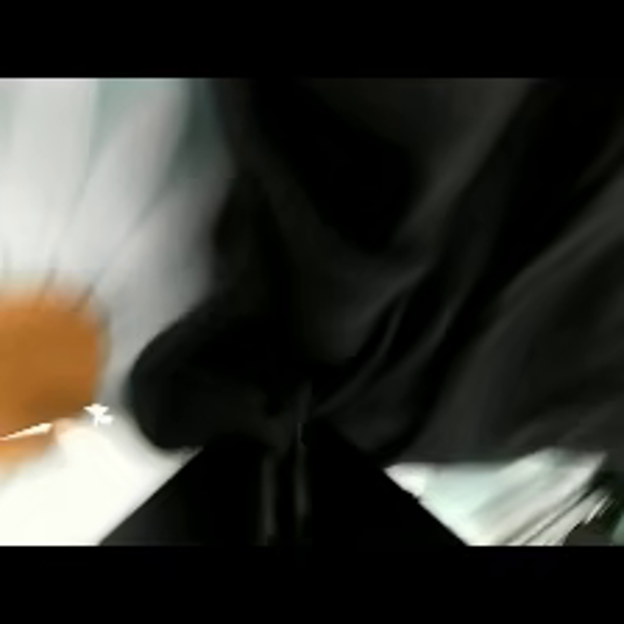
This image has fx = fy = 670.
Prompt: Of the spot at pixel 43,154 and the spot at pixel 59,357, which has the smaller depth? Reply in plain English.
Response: the spot at pixel 43,154

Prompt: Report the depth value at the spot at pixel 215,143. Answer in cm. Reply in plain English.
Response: Somewhere near 13.7 cm.

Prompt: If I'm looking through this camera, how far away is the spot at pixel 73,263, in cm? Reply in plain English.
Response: The spot at pixel 73,263 sits about 12.9 cm away.

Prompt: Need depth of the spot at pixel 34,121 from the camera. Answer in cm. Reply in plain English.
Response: About 11.2 cm from the camera.

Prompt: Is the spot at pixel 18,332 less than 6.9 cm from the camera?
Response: nope

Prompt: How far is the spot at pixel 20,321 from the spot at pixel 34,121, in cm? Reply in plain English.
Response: Roughly 3.8 cm.

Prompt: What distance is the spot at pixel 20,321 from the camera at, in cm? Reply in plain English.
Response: The depth is 12.7 cm.

